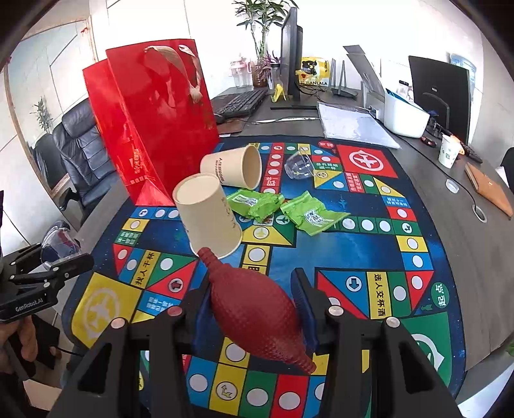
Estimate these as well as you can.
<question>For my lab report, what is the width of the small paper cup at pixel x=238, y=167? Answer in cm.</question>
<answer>5.8 cm.</answer>
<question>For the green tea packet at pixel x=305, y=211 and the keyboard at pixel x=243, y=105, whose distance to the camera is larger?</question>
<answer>The keyboard.</answer>
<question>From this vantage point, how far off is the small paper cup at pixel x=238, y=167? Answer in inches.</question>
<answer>11.1 in.</answer>
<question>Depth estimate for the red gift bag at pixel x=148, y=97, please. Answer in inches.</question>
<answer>9.2 in.</answer>
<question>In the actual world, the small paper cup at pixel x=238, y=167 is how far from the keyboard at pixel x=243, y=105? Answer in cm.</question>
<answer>51.1 cm.</answer>
